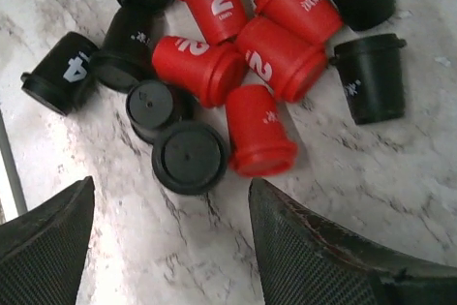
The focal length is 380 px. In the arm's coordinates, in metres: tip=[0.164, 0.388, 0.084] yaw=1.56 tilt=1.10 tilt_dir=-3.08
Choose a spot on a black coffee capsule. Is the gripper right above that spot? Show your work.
Black coffee capsule: at (62, 84)
Spot straight below the gripper: (174, 196)
Gap right in the image ≈ -0.063 m
Gap up in the image ≈ 0.061 m
Image right, in the arm's axes = (cos(yaw), sin(yaw)) = (cos(1.56), sin(1.56)) = (0.011, 1.000)
Image up, in the arm's axes = (-sin(yaw), cos(yaw)) = (-1.000, 0.011)
Move = gap right · image right + gap up · image up = -0.063 · (0.011, 1.000) + 0.061 · (-1.000, 0.011) = (-0.062, -0.062) m
New position = tip + move = (0.164, 0.388) + (-0.062, -0.062) = (0.102, 0.326) m
Length of the move = √((-0.062)² + (-0.062)²) = 0.088 m
Lined up (within 0.02 m)? 0.088 ≥ 0.02, so no
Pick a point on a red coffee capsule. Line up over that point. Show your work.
Red coffee capsule: at (264, 152)
Spot straight below the gripper: (174, 196)
Gap right in the image ≈ 0.044 m
Gap up in the image ≈ 0.021 m
Image right, in the arm's axes = (cos(yaw), sin(yaw)) = (cos(1.56), sin(1.56)) = (0.011, 1.000)
Image up, in the arm's axes = (-sin(yaw), cos(yaw)) = (-1.000, 0.011)
Move = gap right · image right + gap up · image up = 0.044 · (0.011, 1.000) + 0.021 · (-1.000, 0.011) = (-0.021, 0.044) m
New position = tip + move = (0.164, 0.388) + (-0.021, 0.044) = (0.143, 0.432) m
Length of the move = √((-0.021)² + 0.044²) = 0.049 m
Lined up to begin with (within 0.02 m)? 0.049 ≥ 0.02, so no
